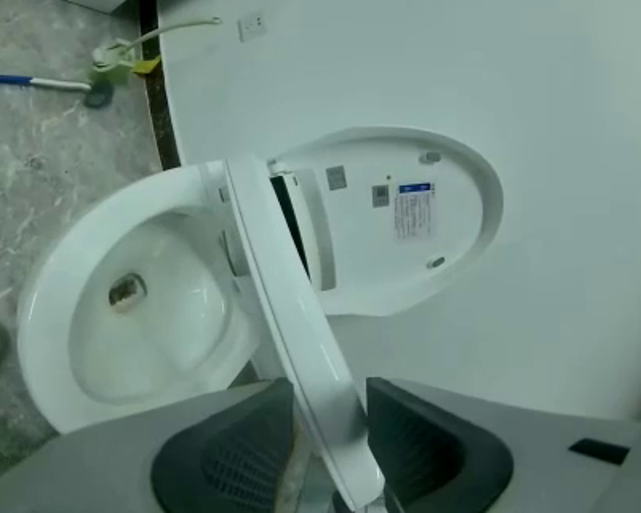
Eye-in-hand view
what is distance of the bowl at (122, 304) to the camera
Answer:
About 445 millimeters
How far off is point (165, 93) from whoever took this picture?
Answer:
About 649 millimeters
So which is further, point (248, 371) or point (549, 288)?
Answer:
Point (248, 371)
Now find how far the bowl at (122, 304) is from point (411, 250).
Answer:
About 692 millimeters
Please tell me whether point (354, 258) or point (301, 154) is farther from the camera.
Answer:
Point (354, 258)
